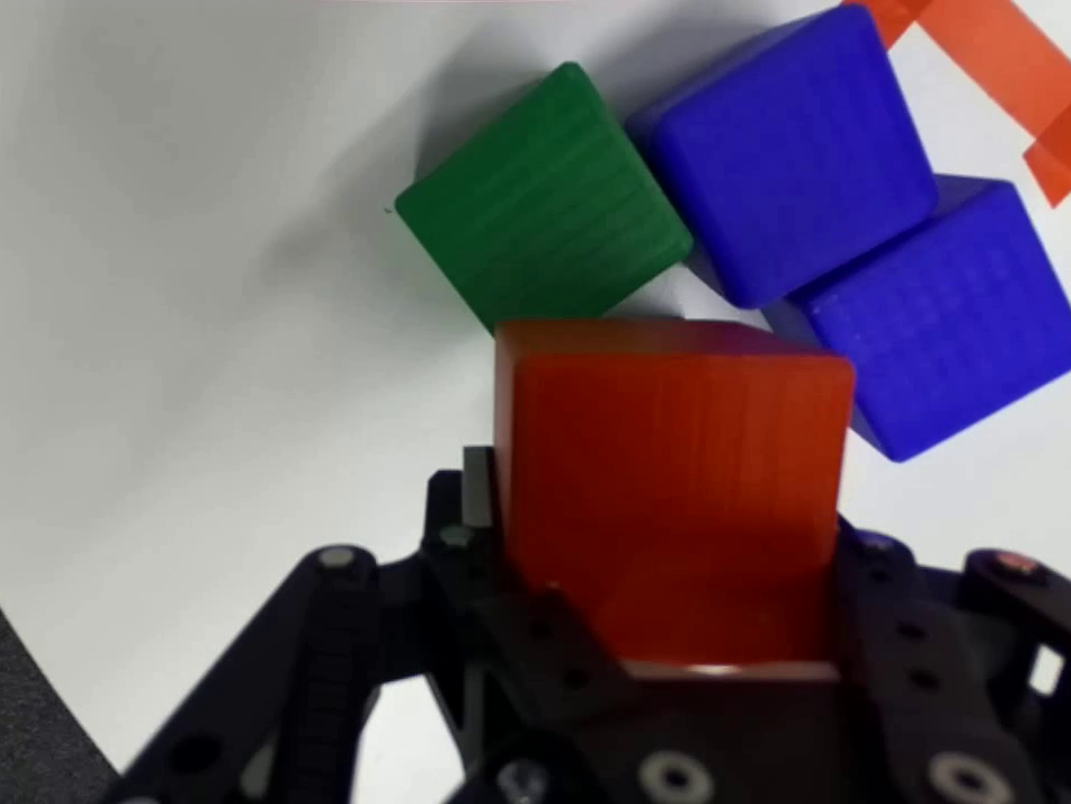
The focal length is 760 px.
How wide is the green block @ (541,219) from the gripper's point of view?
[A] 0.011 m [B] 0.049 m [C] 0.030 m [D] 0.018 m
B
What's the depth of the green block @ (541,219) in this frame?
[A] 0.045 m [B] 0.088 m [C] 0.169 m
C
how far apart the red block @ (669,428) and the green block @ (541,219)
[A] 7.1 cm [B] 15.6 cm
A
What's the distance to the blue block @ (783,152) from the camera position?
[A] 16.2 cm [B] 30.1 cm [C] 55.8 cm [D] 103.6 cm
A
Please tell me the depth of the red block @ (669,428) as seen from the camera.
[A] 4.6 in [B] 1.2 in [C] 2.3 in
A
